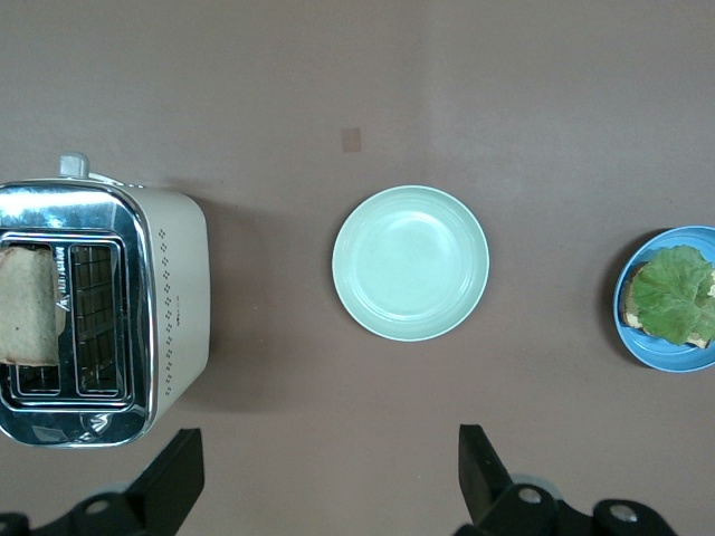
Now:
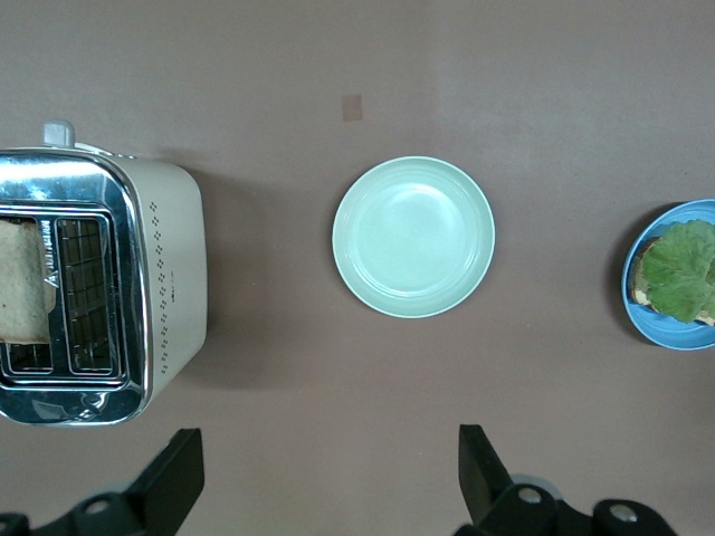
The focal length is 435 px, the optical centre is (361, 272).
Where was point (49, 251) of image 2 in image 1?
[62, 276]
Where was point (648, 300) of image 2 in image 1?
[640, 323]
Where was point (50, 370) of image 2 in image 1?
[58, 391]
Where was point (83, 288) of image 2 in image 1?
[92, 312]
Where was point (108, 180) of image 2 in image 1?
[121, 208]
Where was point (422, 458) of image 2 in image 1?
[421, 482]
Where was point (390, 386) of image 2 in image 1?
[389, 409]
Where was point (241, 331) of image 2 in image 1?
[243, 354]
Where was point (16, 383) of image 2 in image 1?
[23, 405]
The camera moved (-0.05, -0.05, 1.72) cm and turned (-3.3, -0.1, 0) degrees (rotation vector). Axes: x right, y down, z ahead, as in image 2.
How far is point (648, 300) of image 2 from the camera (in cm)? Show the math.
In image 1: (640, 323)
Lens distortion: small
Corrected for the turn = (640, 323) rotated by (3.3, 0.1, 0) degrees = (640, 298)
Parallax in x = 640 - 648 = -8 px, too small to triangulate
Depth by eye: about 55.6 cm
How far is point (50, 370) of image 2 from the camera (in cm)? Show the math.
In image 1: (58, 391)
Lens distortion: small
Corrected for the turn = (58, 391) rotated by (3.3, 0.1, 0) degrees = (63, 364)
Parallax in x = 63 - 50 = 13 px
Pixels from centre = 63 - 361 = -298 px
Depth = (focal length * move right - pixels from centre * move ahead) / parallax = (435 * (-0.05) - (-298) * 1.72) / 13 = (-21.75 - (-512.56)) / 13 = 490.81 / 13 = 37.8 cm
